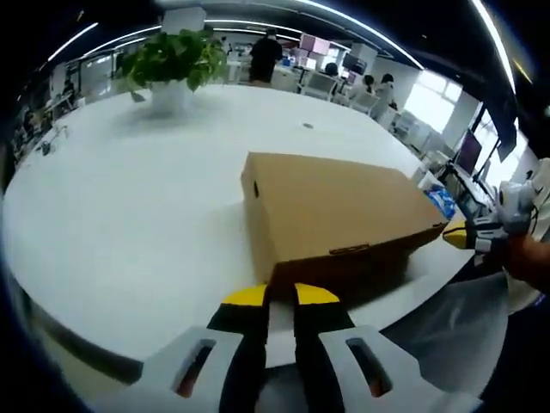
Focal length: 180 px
the spot at (257, 200) or the spot at (178, 77) in front - The spot at (257, 200)
distance camera to the spot at (279, 238) - 12.5 cm
depth of the spot at (318, 250) - 12.3 cm
